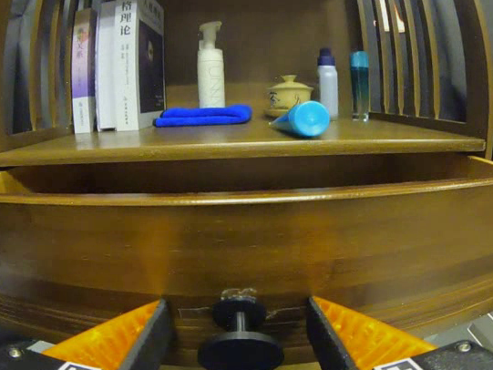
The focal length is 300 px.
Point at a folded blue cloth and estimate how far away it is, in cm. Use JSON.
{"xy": [203, 116], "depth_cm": 41.7}
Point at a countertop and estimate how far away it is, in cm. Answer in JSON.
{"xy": [72, 151], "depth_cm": 23.8}
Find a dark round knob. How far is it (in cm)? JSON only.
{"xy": [241, 349], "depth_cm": 10.6}
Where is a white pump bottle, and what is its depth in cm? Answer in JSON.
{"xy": [210, 69], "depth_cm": 44.3}
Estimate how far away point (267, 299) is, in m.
0.14
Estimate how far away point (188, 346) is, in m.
0.15
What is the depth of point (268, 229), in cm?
13.0
